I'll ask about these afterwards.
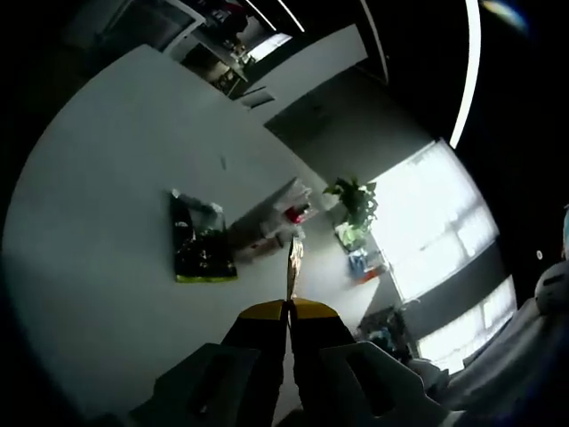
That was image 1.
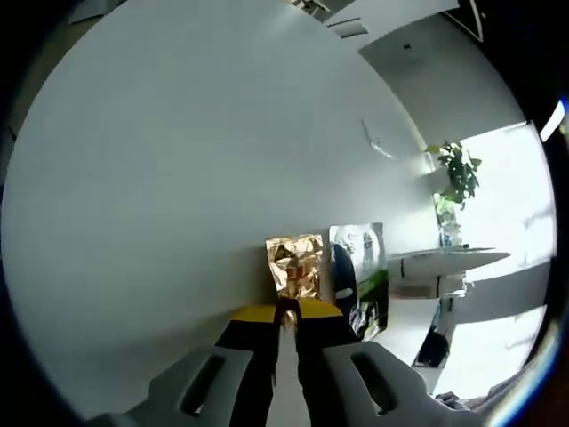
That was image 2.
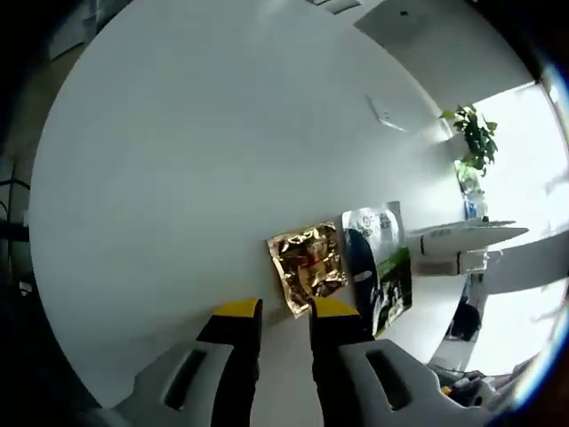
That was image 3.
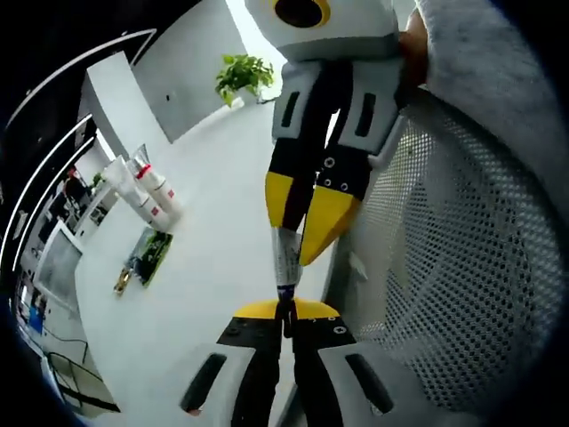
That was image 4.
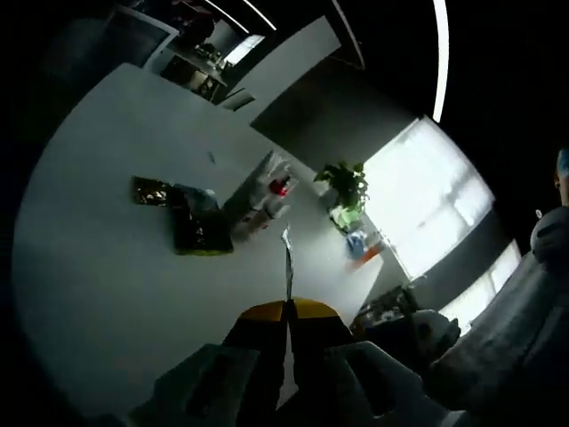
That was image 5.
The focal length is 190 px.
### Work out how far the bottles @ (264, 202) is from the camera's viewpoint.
Approx. 0.36 meters

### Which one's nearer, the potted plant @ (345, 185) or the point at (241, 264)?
The point at (241, 264)

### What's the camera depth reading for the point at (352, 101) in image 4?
Approx. 0.08 meters

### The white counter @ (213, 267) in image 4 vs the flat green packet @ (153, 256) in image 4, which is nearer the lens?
The white counter

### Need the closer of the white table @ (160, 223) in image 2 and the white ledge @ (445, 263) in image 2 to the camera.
The white table

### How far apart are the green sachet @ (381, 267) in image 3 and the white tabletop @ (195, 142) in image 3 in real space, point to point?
Approx. 0.21 meters

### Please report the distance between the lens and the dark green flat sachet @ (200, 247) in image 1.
Approx. 0.27 meters

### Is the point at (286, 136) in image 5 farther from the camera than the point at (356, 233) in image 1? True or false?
True

